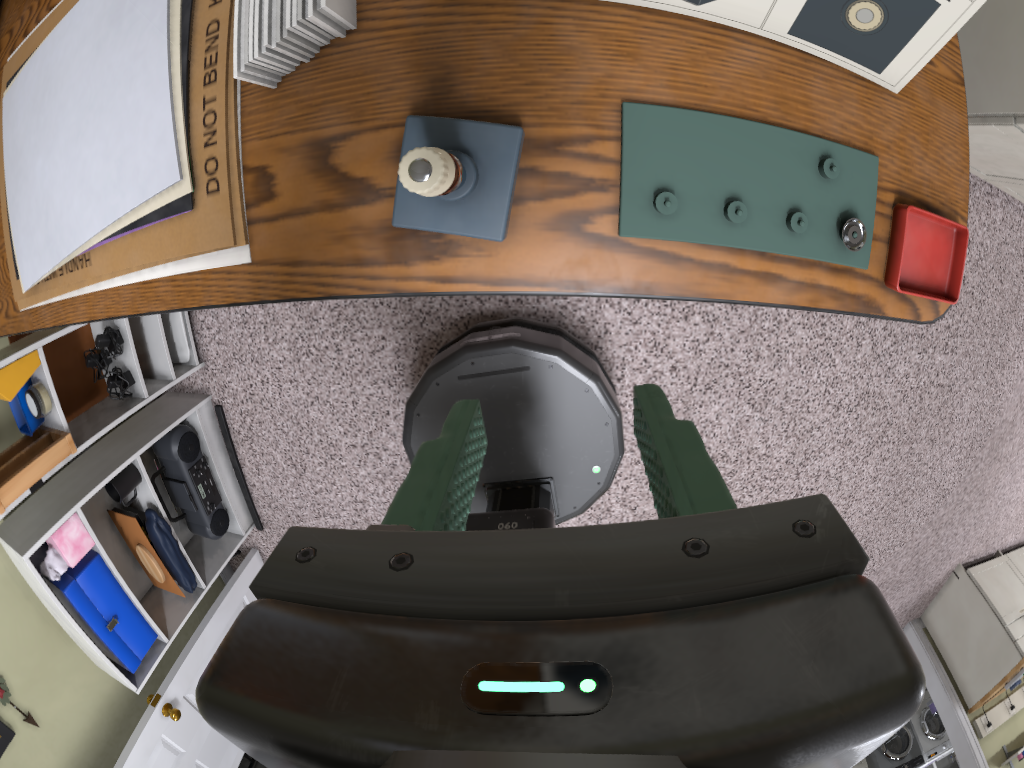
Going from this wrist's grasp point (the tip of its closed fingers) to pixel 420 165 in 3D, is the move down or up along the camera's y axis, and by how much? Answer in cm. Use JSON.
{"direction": "up", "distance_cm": 13.2}

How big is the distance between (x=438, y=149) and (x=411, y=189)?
3.2 cm

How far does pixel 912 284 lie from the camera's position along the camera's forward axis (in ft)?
0.993

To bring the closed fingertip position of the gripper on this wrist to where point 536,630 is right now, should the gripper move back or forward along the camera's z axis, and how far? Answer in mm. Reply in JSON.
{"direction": "back", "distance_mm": 108}

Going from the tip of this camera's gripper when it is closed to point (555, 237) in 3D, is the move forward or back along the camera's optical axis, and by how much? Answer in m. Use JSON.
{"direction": "forward", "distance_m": 0.173}

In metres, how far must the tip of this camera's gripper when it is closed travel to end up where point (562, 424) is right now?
0.854

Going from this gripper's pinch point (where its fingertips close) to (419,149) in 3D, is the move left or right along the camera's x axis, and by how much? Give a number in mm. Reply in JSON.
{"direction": "left", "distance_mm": 68}

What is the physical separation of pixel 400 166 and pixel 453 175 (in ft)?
0.109

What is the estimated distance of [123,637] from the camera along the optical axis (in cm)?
81.8

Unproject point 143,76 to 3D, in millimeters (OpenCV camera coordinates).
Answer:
(-381, -318, 254)

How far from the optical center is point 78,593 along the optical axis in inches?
27.22

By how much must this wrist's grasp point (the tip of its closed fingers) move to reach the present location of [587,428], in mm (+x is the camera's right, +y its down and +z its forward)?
(159, 92, 843)

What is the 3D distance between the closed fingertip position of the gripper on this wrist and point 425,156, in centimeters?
16.1

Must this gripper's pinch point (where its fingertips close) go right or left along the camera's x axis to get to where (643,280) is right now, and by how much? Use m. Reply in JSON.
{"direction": "right", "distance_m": 0.091}

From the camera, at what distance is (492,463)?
1.070 meters

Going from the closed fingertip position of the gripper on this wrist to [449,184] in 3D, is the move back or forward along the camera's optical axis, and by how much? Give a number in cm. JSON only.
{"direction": "forward", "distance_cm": 7.6}

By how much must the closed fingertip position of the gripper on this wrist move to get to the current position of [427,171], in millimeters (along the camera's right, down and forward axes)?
(-64, -129, 56)

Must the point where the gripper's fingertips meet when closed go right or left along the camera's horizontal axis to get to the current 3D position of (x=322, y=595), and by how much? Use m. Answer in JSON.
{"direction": "left", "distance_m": 0.050}

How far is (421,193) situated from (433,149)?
26 mm

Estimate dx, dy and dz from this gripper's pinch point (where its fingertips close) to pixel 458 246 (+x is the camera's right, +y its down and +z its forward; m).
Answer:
(-0.061, -0.125, 0.183)
